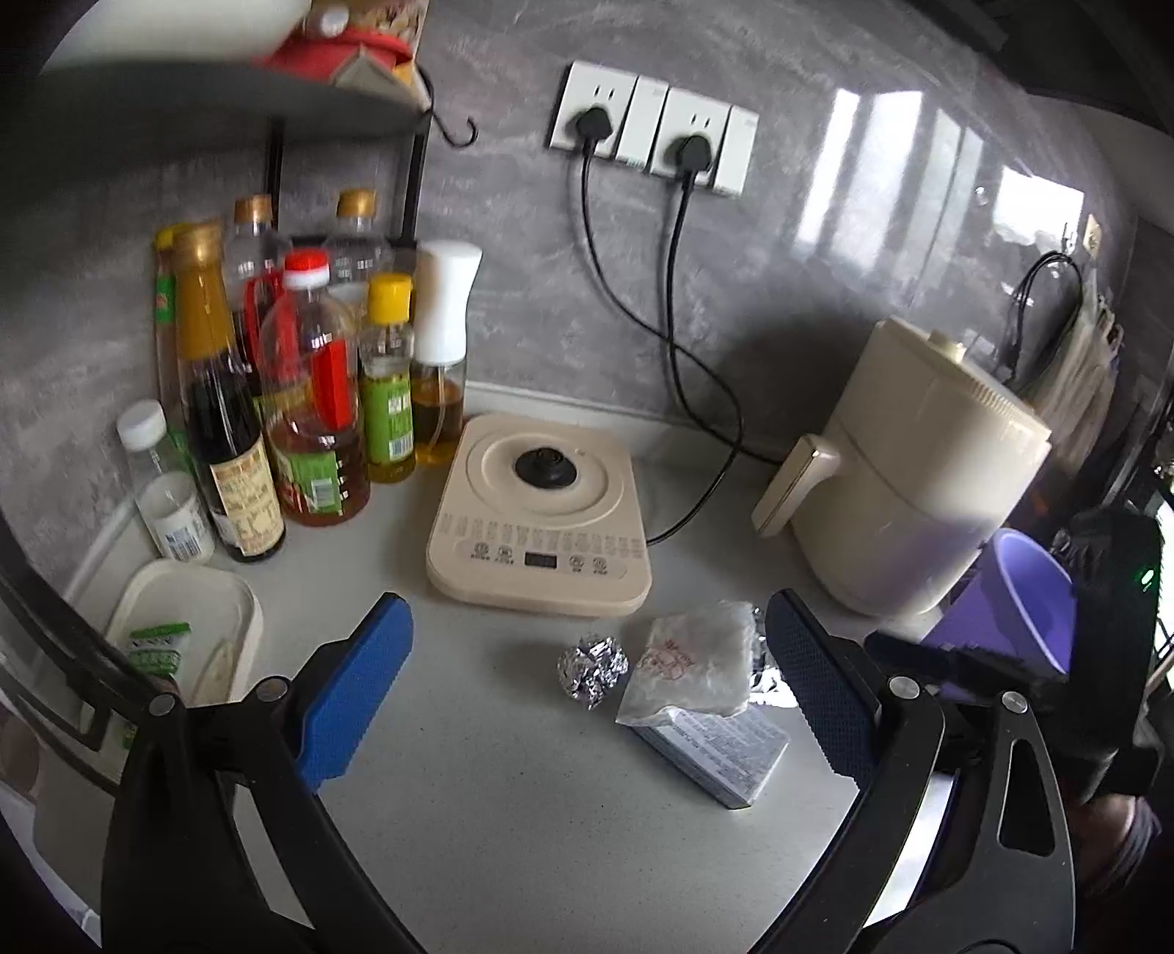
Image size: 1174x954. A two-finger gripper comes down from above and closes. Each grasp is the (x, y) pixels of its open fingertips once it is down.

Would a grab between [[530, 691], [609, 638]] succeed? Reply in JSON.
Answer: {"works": true}

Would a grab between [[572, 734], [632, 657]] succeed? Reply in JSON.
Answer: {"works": false, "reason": "blocked"}

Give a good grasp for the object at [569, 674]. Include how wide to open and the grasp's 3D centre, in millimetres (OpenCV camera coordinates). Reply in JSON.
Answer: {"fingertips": [[557, 645], [614, 715]], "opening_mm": 63, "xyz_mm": [0, 136, 273]}

